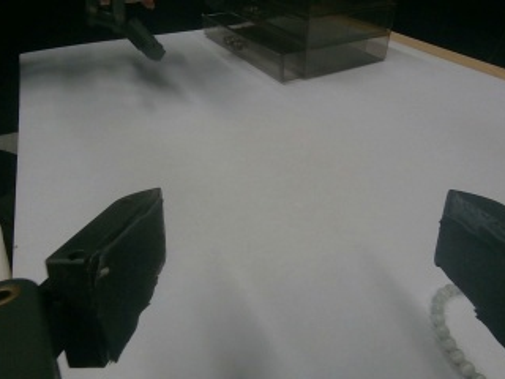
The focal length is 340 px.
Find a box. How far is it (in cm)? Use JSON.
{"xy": [303, 32], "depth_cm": 37.2}
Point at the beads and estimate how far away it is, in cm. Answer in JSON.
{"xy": [442, 324], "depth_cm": 16.5}
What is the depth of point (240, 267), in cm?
19.3
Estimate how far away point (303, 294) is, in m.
0.18
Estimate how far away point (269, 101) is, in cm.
35.5
